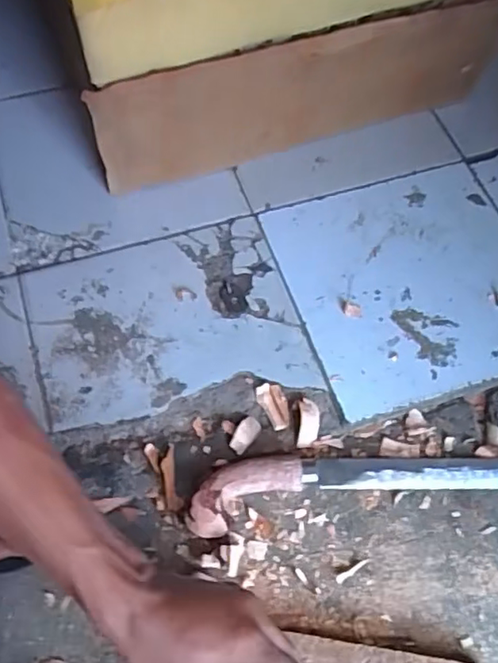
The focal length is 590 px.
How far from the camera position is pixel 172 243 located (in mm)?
707

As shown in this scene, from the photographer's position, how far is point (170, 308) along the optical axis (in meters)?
0.67

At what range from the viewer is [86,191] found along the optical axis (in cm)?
72.1

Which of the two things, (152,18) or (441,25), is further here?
(441,25)

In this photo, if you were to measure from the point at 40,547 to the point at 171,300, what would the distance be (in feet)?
1.19

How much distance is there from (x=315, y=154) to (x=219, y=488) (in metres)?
0.45

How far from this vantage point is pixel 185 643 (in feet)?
1.15

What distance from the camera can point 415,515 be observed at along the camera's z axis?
582 mm

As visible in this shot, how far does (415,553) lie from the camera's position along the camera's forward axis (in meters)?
0.56

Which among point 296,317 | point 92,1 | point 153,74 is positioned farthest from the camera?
point 296,317

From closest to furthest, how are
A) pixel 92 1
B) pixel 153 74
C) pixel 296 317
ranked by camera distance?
pixel 92 1 < pixel 153 74 < pixel 296 317

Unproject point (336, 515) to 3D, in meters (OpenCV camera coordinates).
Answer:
(0.087, 0.184, 0.579)

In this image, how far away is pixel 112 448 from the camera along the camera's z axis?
59.7cm

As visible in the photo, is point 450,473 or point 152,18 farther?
point 450,473

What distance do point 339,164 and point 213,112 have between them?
7.28 inches

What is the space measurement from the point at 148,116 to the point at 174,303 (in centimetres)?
20.4

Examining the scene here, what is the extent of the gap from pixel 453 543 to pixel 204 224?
0.45 metres

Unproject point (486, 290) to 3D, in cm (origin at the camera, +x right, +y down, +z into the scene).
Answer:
(27.5, -4.7, 69.2)

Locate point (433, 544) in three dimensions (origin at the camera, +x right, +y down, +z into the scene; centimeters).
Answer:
(17.9, 20.8, 57.0)

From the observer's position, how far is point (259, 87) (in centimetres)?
67.0

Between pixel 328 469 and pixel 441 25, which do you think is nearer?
pixel 328 469

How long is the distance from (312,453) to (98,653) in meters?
0.28

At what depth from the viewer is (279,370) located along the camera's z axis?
2.095 feet
